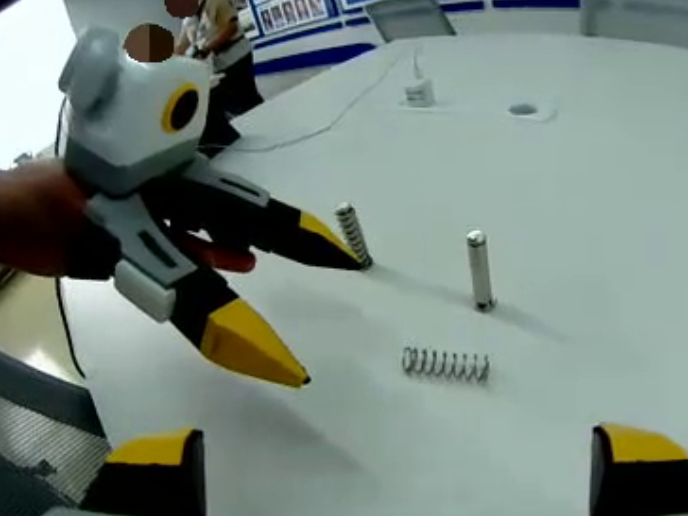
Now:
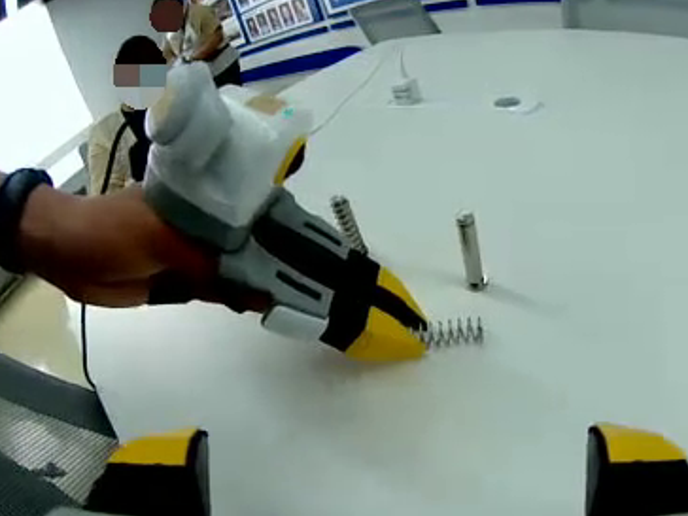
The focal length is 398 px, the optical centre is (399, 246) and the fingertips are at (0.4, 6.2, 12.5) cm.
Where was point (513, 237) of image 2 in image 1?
[523, 255]
